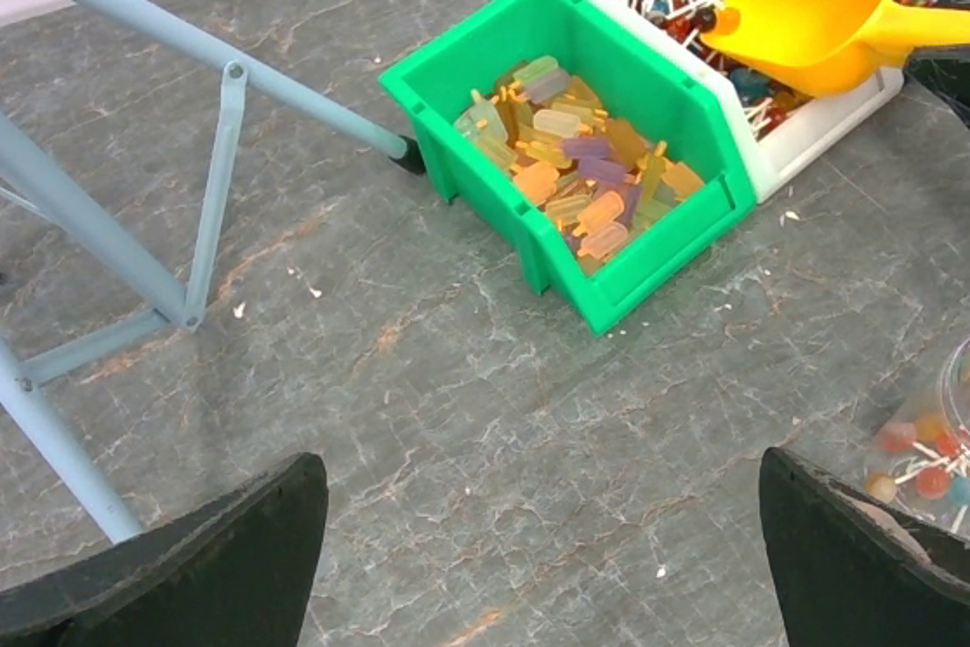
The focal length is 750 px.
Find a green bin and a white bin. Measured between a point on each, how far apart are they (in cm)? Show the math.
Green bin: at (539, 20), depth: about 43.7 cm
White bin: at (774, 155), depth: about 40.7 cm
Gap in the image plane: about 15.5 cm
Depth gap = 43.7 - 40.7 = 3.0 cm
Distance = sqrt(gap in the image plane^2 + depth gap^2) = sqrt(15.5^2 + 3.0^2) = 15.8 cm
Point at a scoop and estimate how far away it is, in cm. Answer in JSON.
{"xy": [816, 28], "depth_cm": 40.0}
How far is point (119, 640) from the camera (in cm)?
7.7
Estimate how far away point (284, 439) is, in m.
0.41
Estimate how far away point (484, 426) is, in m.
0.41
